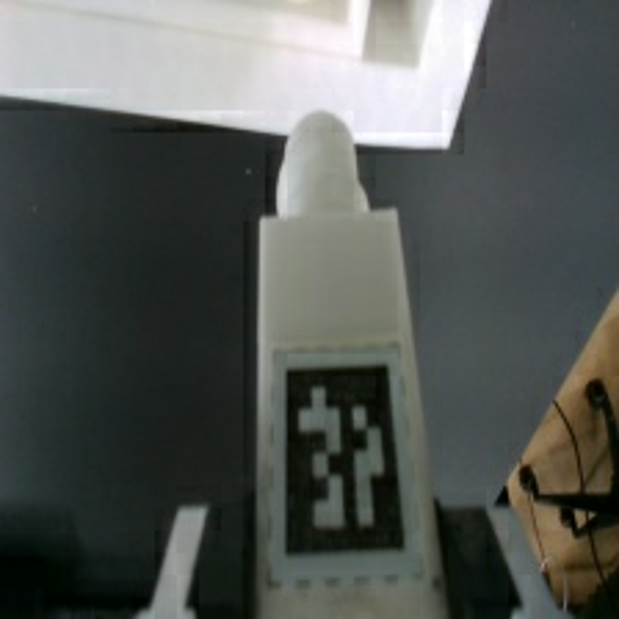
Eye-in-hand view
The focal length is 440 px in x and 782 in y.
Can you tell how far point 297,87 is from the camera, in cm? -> Around 15.7 centimetres
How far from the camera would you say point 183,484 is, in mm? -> Around 330 millimetres
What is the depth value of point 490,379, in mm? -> Around 296 millimetres
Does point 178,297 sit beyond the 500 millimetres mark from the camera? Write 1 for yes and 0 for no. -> 0
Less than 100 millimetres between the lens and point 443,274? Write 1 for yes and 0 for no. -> 0
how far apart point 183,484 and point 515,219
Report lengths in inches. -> Around 9.8 inches
